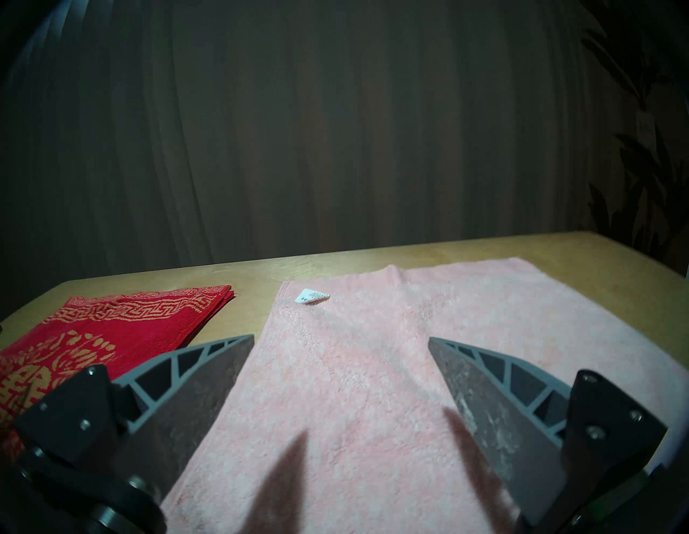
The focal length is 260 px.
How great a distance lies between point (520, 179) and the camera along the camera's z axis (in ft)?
2.900

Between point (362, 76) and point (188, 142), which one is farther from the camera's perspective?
point (188, 142)

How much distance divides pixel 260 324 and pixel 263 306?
0.035m

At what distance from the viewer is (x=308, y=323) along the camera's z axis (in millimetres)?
229

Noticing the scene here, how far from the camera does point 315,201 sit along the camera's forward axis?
38.81 inches

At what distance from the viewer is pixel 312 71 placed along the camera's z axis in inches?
32.24

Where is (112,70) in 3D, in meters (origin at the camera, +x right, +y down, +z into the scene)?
(-0.933, -0.795, 0.798)

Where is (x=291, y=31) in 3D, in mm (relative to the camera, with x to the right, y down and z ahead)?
(-166, -789, 770)

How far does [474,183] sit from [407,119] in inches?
13.05

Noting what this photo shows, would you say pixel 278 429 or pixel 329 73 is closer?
pixel 278 429

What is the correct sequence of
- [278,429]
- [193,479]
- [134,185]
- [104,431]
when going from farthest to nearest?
1. [134,185]
2. [278,429]
3. [193,479]
4. [104,431]

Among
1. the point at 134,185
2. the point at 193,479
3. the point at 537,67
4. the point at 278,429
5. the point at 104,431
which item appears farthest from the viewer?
the point at 134,185

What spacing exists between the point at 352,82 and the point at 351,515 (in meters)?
1.021

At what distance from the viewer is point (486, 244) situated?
37.0 cm

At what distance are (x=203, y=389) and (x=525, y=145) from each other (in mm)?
1139

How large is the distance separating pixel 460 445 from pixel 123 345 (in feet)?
0.928

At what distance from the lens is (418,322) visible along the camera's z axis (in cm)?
21.2

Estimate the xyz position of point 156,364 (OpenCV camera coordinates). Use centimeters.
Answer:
(-5.5, 3.0, 7.1)

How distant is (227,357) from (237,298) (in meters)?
0.230

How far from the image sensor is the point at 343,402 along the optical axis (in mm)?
149

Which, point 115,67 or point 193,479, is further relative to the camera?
point 115,67

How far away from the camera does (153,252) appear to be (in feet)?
3.537

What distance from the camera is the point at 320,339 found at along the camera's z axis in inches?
8.10
